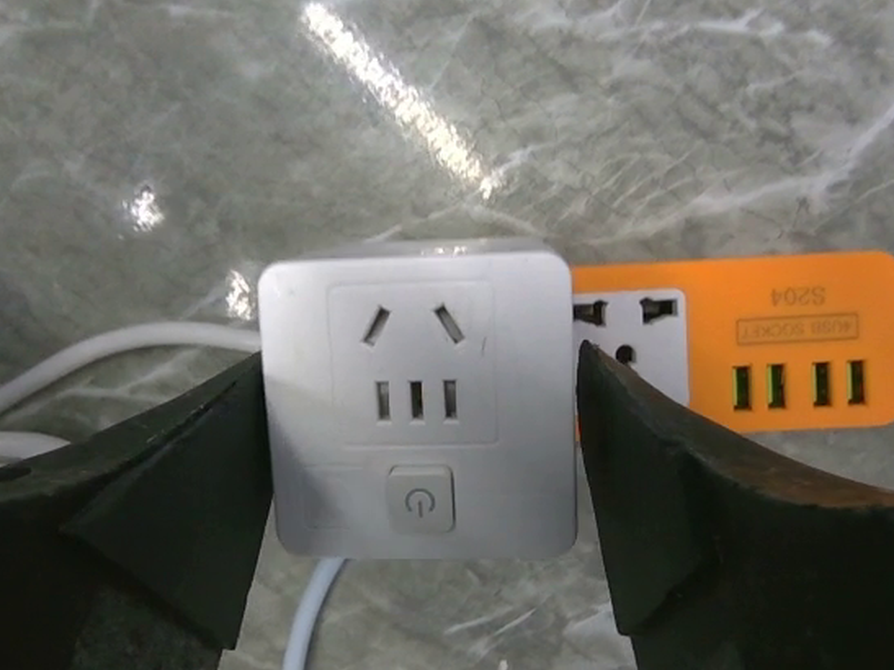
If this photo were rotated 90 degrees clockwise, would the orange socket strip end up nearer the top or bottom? bottom
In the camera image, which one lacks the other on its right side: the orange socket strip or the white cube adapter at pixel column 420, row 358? the orange socket strip
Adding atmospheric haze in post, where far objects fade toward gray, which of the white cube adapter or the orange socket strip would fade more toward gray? the orange socket strip
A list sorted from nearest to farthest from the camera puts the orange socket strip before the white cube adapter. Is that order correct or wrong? wrong
